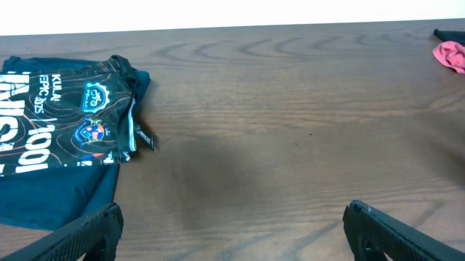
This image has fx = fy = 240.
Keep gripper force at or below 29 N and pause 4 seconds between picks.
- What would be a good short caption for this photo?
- Soft items at the edges of a wooden surface
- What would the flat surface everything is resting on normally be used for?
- It looks like a tabletop, normally used for putting things on while working or eating.
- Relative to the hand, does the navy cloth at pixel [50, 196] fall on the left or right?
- Left.
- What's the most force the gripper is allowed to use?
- 29 N
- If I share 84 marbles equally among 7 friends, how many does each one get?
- Each friend gets 12 marbles.
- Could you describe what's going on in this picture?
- A brown wood-grain surface is mostly empty in the middle. On the left, a black item with white lettering and blue logos lies over dark blue fabric, and something pink and something dark sit at the upper right corner. Two dark gripper tips reach in from the bottom edge.
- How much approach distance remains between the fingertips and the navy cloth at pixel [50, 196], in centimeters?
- 15.6 centimetres.
